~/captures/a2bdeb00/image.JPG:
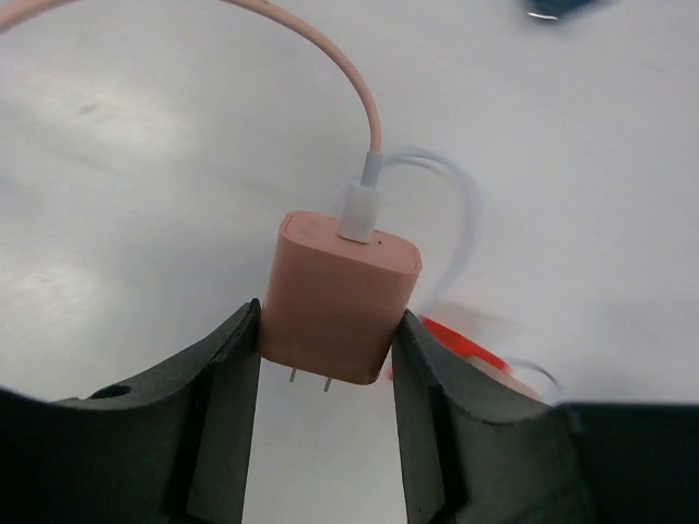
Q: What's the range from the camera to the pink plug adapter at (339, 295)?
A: around 12.1 centimeters
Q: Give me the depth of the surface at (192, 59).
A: around 26.0 centimeters
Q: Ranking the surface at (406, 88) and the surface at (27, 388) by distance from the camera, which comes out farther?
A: the surface at (406, 88)
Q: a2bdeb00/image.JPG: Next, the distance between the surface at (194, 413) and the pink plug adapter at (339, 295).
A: around 5.4 centimeters
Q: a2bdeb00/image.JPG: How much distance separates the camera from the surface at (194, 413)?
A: around 7.7 centimeters
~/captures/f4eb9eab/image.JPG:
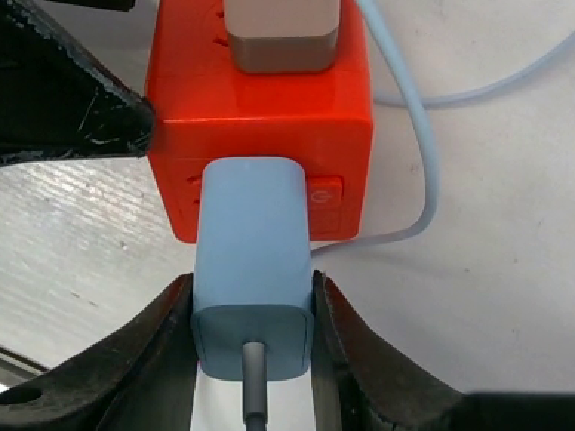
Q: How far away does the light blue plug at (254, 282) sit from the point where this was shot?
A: around 12.3 centimeters
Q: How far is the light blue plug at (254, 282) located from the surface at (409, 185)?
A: around 11.7 centimeters
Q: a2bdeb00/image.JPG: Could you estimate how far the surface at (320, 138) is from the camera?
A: around 29.9 centimeters
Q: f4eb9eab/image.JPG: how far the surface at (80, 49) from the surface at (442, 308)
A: around 16.8 centimeters
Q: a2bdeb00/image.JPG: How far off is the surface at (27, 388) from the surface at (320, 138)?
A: around 24.3 centimeters
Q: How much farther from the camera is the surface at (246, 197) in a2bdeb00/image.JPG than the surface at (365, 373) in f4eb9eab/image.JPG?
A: 20.0 centimeters
